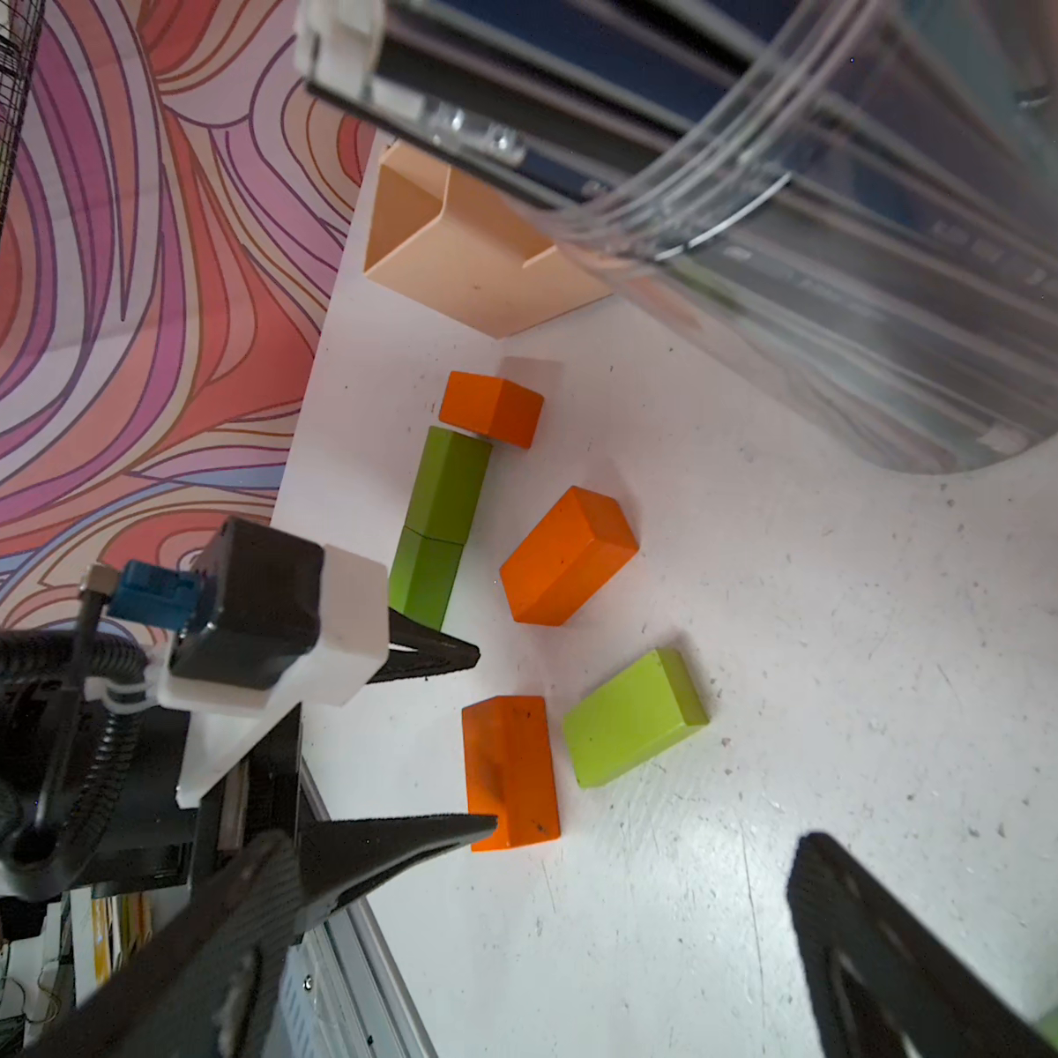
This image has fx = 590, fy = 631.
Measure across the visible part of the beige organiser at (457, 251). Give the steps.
Real size ≈ 12.2 cm
Edge pixels: (375, 204), (575, 308)
Size in the image = √((575 - 375)² + (308 - 204)²) = 225 px
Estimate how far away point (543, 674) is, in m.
0.295
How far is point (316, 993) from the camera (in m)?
0.402
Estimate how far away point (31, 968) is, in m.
0.978
